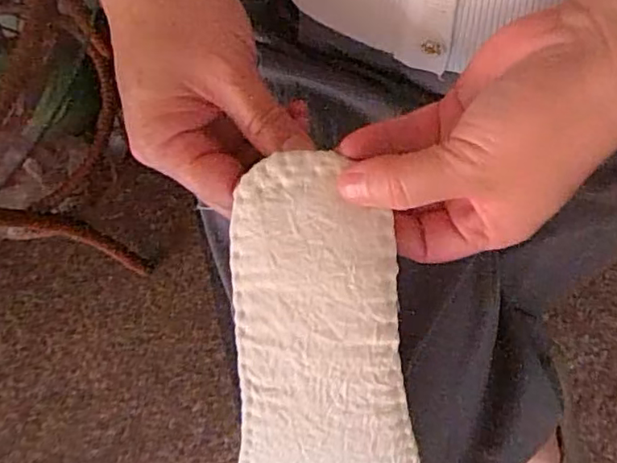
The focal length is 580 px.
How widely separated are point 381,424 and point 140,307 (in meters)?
0.811

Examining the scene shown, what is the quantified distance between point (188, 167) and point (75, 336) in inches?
33.77

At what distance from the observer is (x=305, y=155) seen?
0.226m

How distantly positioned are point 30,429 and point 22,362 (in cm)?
10.1

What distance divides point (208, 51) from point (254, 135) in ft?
0.128

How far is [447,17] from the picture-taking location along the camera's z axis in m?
0.251

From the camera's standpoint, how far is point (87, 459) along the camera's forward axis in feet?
3.225

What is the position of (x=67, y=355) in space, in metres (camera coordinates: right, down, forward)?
(-0.372, 0.191, 1.021)

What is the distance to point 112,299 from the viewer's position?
39.99 inches

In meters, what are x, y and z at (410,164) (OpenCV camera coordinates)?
(0.036, -0.024, 0.201)

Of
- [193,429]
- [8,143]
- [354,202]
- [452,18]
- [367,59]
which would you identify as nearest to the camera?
[354,202]

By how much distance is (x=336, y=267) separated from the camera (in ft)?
0.748

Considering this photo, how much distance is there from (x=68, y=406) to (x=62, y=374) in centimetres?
5.1

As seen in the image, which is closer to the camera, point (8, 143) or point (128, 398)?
point (8, 143)

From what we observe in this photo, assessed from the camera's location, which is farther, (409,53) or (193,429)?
(193,429)

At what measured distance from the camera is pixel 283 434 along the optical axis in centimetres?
26.5

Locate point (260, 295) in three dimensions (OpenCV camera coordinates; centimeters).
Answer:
(-1.8, 2.5, 24.1)

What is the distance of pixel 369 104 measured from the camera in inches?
12.31

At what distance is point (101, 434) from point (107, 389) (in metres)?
0.065

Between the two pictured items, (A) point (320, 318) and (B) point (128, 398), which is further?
(B) point (128, 398)

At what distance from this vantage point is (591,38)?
178 millimetres

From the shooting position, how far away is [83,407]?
1.004 metres

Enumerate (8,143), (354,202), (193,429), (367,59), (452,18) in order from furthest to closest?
(193,429) > (8,143) > (367,59) > (452,18) > (354,202)
